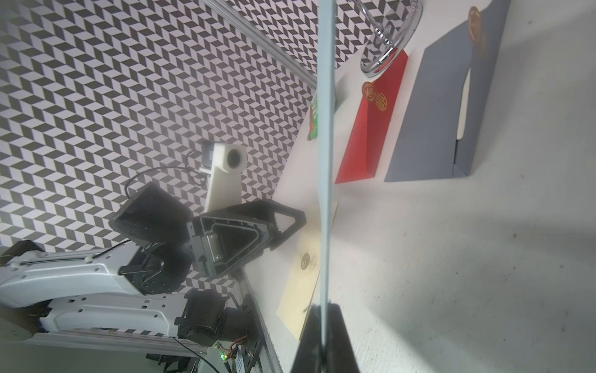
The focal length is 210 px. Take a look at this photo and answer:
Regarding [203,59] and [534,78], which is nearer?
[534,78]

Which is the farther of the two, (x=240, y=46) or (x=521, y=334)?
(x=240, y=46)

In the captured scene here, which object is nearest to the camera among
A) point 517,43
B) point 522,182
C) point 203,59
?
point 522,182

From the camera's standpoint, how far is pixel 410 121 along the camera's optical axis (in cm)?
28.5

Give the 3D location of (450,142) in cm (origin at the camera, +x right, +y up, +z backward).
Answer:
(14.6, 5.2, -22.2)

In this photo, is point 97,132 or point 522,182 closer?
point 522,182

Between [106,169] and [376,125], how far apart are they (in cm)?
72.6

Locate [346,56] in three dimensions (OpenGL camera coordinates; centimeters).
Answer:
(10.5, 40.7, -65.5)

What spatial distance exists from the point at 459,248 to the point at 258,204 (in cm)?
22.1

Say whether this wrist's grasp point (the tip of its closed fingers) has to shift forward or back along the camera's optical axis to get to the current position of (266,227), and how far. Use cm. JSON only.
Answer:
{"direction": "forward", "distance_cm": 10.2}

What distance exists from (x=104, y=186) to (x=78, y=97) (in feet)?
0.723

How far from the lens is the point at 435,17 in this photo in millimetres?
329

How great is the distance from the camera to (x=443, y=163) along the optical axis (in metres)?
0.220

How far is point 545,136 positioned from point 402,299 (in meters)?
0.169

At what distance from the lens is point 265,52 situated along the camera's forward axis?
0.754m

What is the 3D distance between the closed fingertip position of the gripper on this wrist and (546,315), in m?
0.145

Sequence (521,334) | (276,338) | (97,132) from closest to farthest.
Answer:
(521,334), (276,338), (97,132)

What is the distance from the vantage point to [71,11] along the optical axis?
1.734ft

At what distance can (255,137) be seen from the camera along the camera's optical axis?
76.4 cm

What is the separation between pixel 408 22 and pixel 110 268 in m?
0.595

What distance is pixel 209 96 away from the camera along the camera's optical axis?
686mm

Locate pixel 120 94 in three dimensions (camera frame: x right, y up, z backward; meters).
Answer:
(-0.542, 0.262, -0.583)

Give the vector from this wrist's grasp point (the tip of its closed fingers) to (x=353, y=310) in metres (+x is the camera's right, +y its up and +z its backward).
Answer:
(0.047, -0.079, -0.155)

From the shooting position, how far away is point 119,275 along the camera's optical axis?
11.16 inches

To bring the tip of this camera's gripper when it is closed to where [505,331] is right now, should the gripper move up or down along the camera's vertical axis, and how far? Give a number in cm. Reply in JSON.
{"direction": "down", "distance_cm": 3.4}

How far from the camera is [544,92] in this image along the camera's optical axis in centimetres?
16.8

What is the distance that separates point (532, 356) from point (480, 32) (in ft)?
0.820
